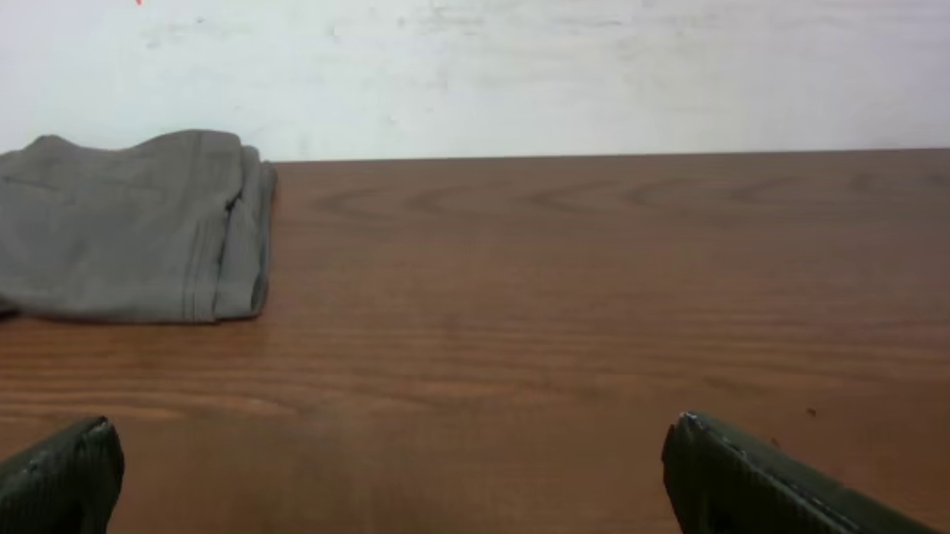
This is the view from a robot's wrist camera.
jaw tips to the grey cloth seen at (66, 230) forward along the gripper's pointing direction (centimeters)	31.0
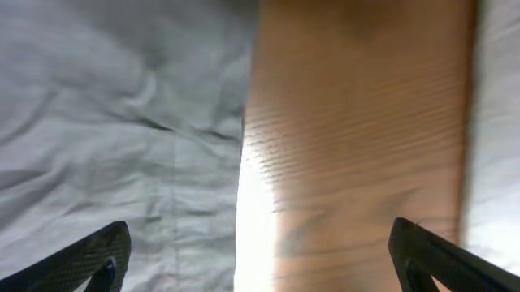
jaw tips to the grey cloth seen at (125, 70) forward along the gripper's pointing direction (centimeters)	8.9
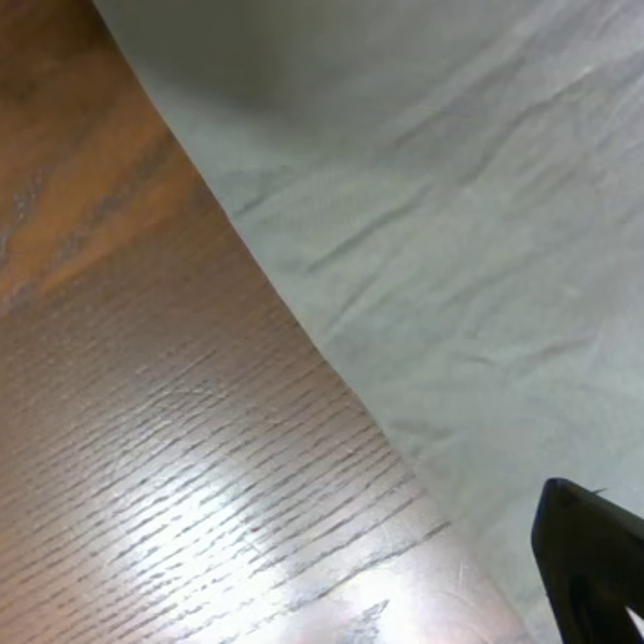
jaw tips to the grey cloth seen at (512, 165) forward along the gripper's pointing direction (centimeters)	12.3
